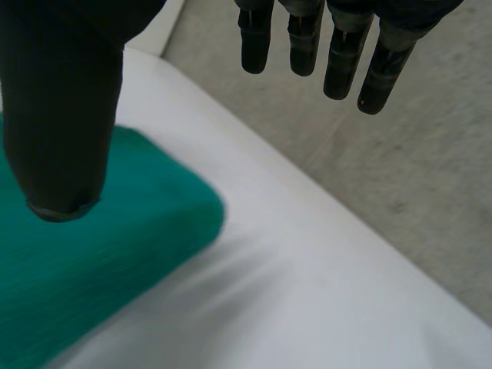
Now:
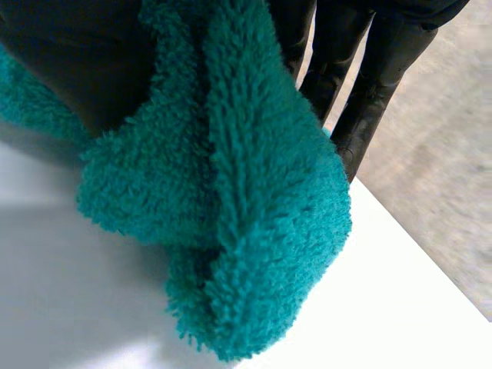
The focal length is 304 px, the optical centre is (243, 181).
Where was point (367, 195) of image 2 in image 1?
[301, 179]
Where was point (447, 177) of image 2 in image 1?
[358, 154]
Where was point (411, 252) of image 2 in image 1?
[337, 216]
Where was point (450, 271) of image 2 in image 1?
[372, 224]
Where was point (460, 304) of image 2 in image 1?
[376, 246]
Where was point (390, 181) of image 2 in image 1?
[319, 163]
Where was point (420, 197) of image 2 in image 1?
[343, 172]
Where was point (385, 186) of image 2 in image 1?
[317, 168]
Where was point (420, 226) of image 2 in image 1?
[347, 194]
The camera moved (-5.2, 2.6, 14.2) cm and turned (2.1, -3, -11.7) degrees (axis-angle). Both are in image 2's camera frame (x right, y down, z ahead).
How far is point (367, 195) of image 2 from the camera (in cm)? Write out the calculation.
In image 1: (301, 179)
Lens distortion: small
Corrected for the turn = (301, 179) rotated by (-2.1, 3, 11.7) degrees = (316, 204)
Disparity in x = 316 − 367 = -51 px
Pixels from centre = 316 − 243 = 73 px
Depth = (focal length × move right − pixels from centre × move ahead) / disparity = (304 × (-5.2) − 73 × 14.2) / (-51) = (-1580.8 − 1036.6) / (-51) = -2617.4 / (-51) = 51.3 cm
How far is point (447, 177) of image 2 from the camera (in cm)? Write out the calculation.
In image 1: (358, 154)
Lens distortion: small
Corrected for the turn = (358, 154) rotated by (-2.1, 3, 11.7) degrees = (378, 191)
Disparity in x = 378 − 447 = -69 px
Pixels from centre = 378 − 243 = 135 px
Depth = (focal length × move right − pixels from centre × move ahead) / disparity = (304 × (-5.2) − 135 × 14.2) / (-69) = (-1580.8 − 1917) / (-69) = -3497.8 / (-69) = 50.7 cm
